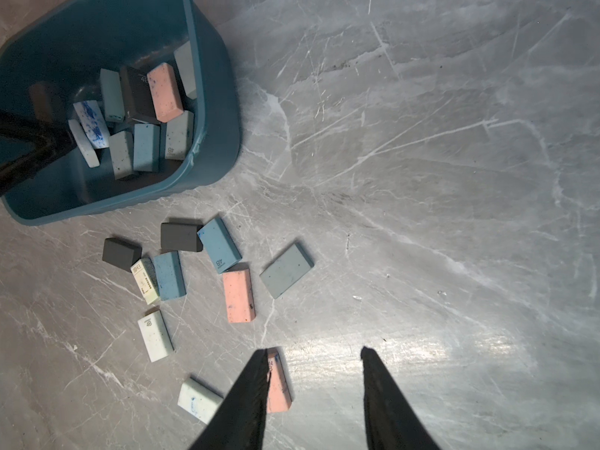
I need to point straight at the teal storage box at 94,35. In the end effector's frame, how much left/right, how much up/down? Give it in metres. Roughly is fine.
left 0.21 m; up 0.13 m
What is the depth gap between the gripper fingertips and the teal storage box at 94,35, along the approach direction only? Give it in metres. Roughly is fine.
0.22 m
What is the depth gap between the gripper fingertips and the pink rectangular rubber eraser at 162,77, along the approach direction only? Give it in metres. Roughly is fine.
0.20 m
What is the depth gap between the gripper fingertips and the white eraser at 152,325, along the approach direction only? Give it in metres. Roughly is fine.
0.13 m
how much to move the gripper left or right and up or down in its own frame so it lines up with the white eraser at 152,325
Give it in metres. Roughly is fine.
left 0.17 m; down 0.12 m
